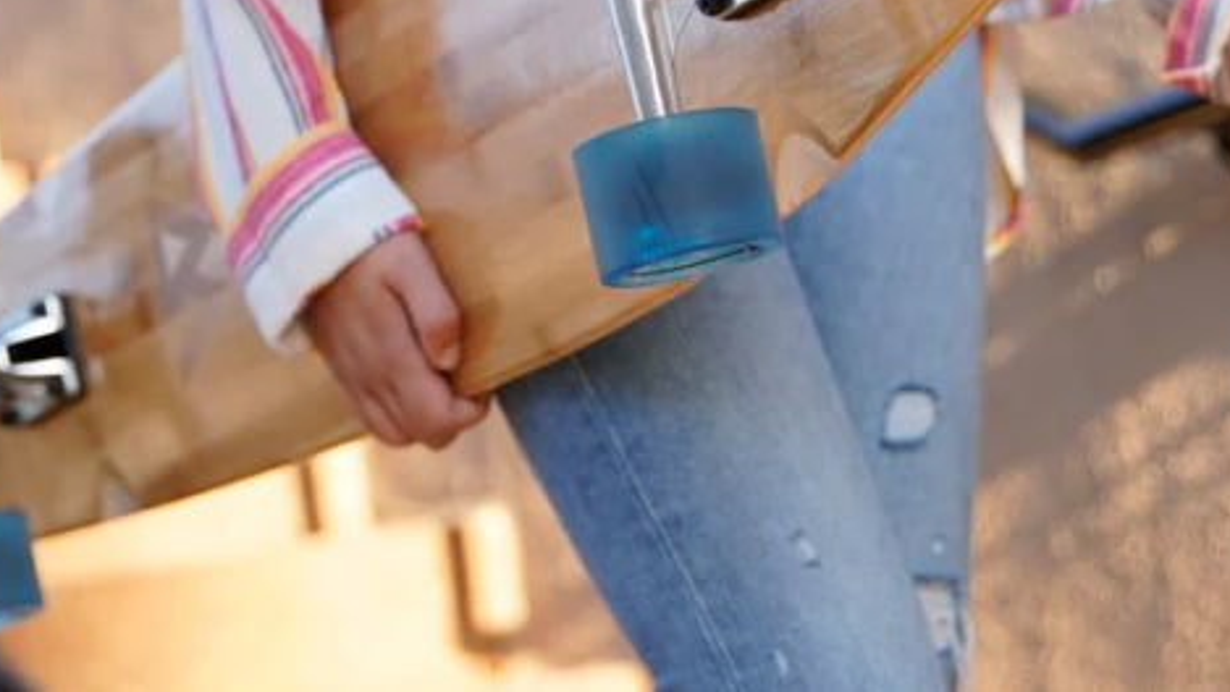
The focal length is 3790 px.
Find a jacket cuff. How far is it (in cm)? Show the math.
Pixel: (310, 226)
Opposite edges: (253, 313), (363, 142)
Apparent span = √((363 − 253)² + (313 − 142)²) = 203 px
Real span ≈ 9.0 cm
Distance = focal length × real span ÷ apparent span = 3790 × 9.0 ÷ 203 = 168.0 cm
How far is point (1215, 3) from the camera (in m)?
1.833
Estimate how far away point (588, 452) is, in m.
1.637
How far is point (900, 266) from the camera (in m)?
1.790
